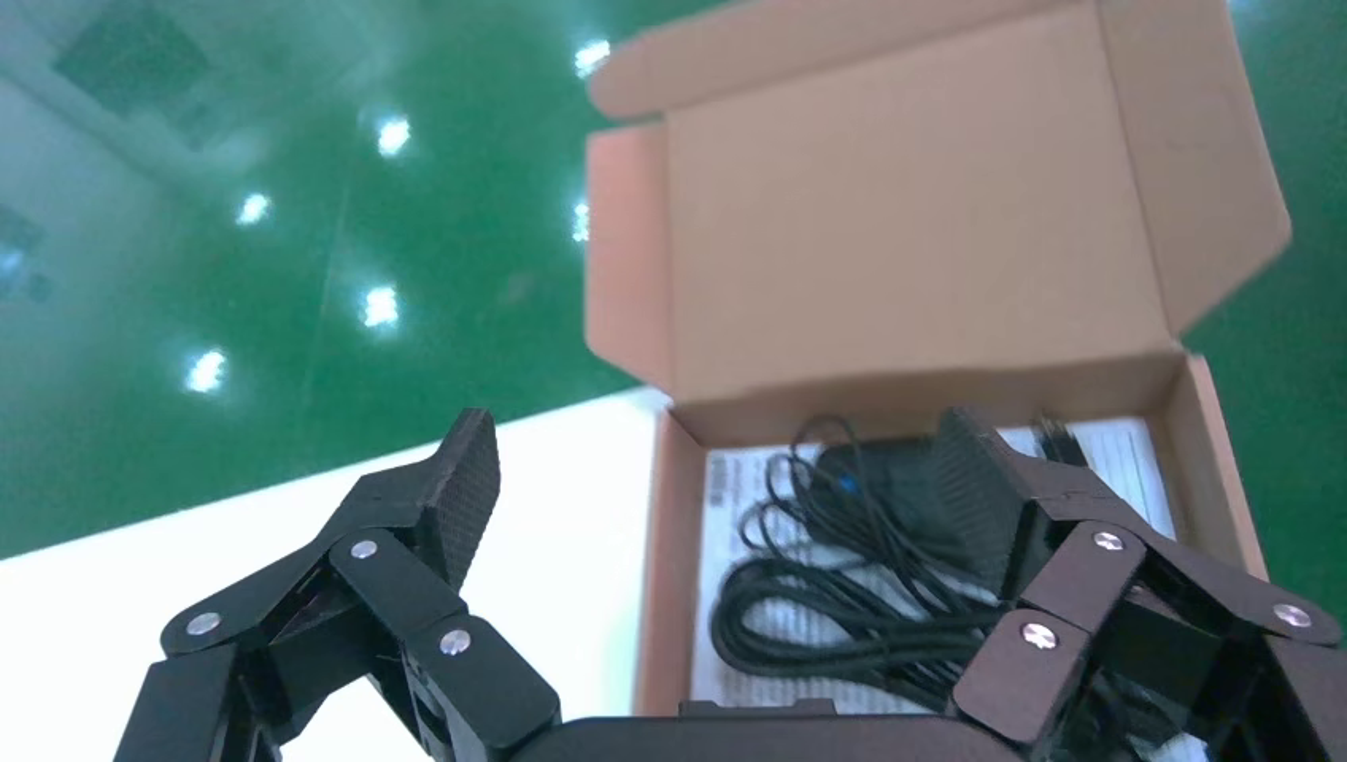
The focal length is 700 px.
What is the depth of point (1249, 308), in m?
0.331
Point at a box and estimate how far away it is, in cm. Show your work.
Pixel: (937, 194)
Opposite edges: (623, 368), (1237, 286)
Size in the image = √((1237 - 623)² + (368 - 286)²) = 619 px
Physical size ≈ 25.4 cm
Distance = focal length · physical size / size in the image = 700 · 25.4 / 619 = 28.7 cm
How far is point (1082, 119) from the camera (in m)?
0.294
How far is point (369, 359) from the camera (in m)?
0.522
